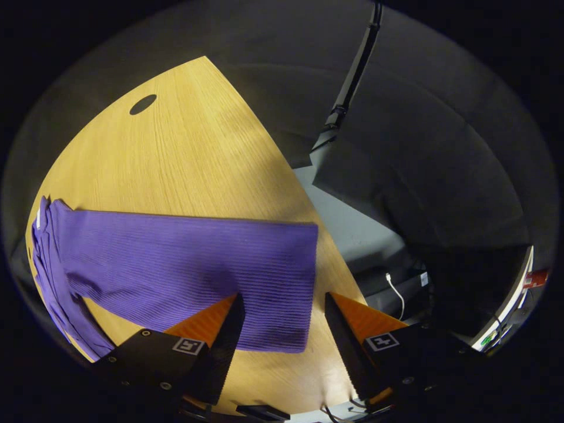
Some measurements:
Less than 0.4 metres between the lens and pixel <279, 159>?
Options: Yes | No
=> Yes
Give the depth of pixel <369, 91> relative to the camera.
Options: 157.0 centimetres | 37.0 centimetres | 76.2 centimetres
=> 37.0 centimetres
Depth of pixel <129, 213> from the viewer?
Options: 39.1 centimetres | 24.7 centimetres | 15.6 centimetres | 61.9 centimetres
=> 15.6 centimetres
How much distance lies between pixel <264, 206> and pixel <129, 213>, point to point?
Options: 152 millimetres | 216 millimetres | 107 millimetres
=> 152 millimetres
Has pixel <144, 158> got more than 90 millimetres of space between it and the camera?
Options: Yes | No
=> Yes
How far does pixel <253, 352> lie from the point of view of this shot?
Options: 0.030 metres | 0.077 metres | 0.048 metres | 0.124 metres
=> 0.124 metres
